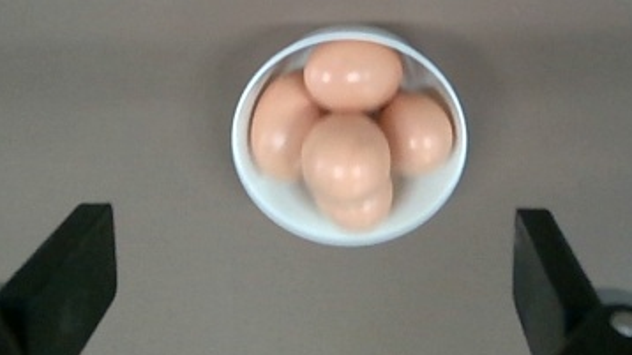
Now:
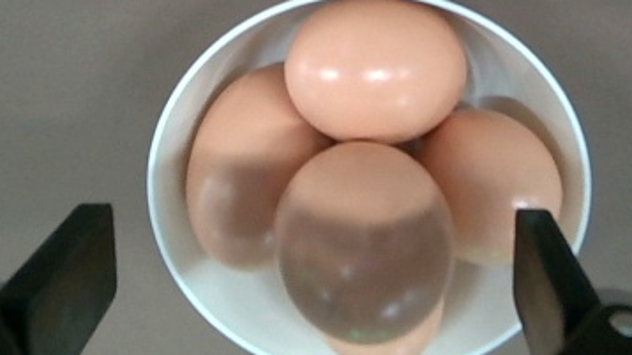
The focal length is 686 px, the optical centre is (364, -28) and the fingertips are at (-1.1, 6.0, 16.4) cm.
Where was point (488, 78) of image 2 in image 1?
[419, 75]
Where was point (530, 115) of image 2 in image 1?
[439, 97]
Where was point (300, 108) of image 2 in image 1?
[312, 95]
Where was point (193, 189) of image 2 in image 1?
[254, 139]
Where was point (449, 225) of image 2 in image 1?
[389, 153]
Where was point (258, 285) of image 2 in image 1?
[290, 189]
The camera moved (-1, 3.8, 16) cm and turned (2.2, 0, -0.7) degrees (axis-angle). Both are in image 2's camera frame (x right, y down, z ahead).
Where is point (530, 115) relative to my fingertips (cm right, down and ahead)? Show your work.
Same point in image 1: (439, 97)
Lens distortion: small
Corrected for the turn = (439, 97) rotated by (-2.2, 0, 0.7) degrees = (438, 125)
Shift in x = 438 − 530 = -92 px
Pixels from centre = 438 − 364 = 74 px
Depth = (focal length × move right − pixels from centre × move ahead) ÷ shift = (686 × (-1) − 74 × 16) ÷ (-92) = (-686 − 1184) ÷ (-92) = -1870 ÷ (-92) = 20.3 cm
Right of the camera = (x − centre x) × depth ÷ focal length = (530 − 364) × 20.3 ÷ 686 = 4.9 cm
Down from the camera = (y − centre y) × depth ÷ focal length = (115 − (-28)) × 20.3 ÷ 686 = 4.2 cm
From the fingertips = (right, down, depth) − fingertips = (4.9, 4.2, 20.3) − (-1.1, 6.0, 16.4) = (6.0, -1.8, 3.9) cm
Between the fingers? no
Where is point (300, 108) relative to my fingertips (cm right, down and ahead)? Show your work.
Same point in image 1: (312, 95)
Lens distortion: small, but the point shifts too little to triangulate reliably
Estimated depth ≈ 18.5 cm
Right of the camera = (x − centre x) × depth ÷ focal length = (300 − 364) × 18.5 ÷ 686 = -1.7 cm
Down from the camera = (y − centre y) × depth ÷ focal length = (108 − (-28)) × 18.5 ÷ 686 = 3.7 cm
From the fingertips = (right, down, depth) − fingertips = (-1.7, 3.7, 18.5) − (-1.1, 6.0, 16.4) = (-0.6, -2.3, 2.1) cm
Between the fingers? no
